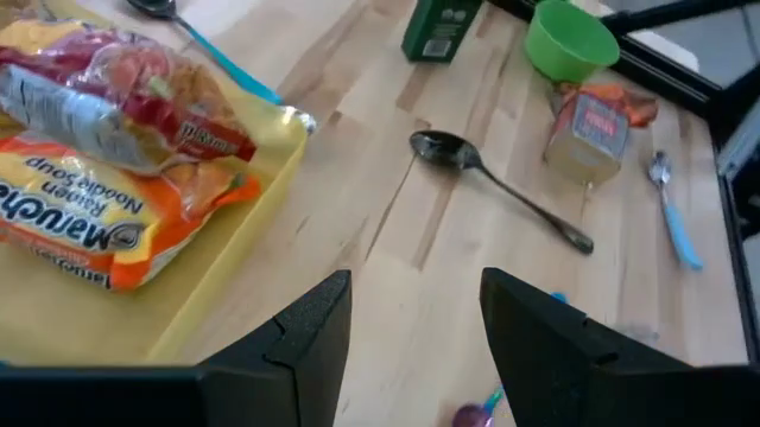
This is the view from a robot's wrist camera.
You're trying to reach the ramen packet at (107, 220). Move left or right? Left.
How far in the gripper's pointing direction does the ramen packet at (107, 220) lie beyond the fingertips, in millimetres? Approximately 97 millimetres.
